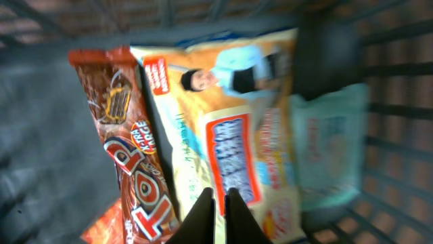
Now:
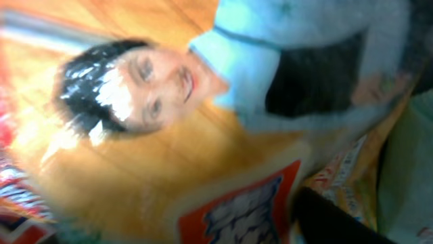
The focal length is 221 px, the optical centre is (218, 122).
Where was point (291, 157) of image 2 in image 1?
[242, 115]
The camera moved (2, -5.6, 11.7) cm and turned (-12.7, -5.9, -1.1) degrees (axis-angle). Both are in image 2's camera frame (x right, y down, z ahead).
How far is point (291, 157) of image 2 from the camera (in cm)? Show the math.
Match in image 1: (242, 115)
Lens distortion: small
Without the rotation = (242, 115) rotated by (12.7, 5.9, 1.1) degrees = (267, 65)
Disparity in y = 65 - 157 = -92 px
Pixels from centre = 65 - 122 = -57 px
Depth = (focal length * move down - pixels from centre * move ahead) / disparity = (221 * (-5.6) - (-57) * 11.7) / (-92) = (-1237.6 - (-666.9)) / (-92) = -570.7 / (-92) = 6.2 cm
